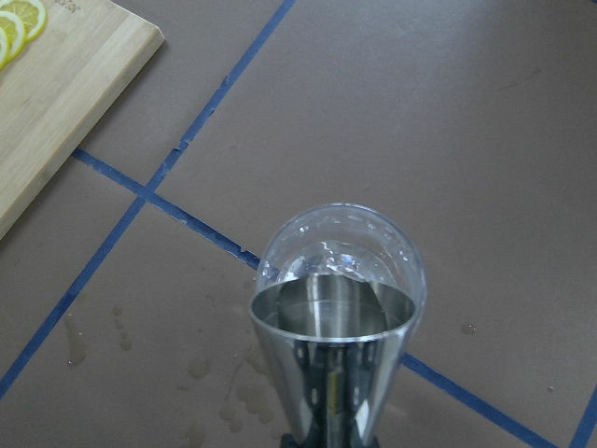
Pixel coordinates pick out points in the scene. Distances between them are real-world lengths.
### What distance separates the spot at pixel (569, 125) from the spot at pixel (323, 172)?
22.1 centimetres

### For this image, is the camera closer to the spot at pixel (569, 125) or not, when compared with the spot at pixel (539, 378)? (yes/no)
No

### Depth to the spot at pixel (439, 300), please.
34.9 centimetres

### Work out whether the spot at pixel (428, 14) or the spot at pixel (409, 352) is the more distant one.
The spot at pixel (428, 14)

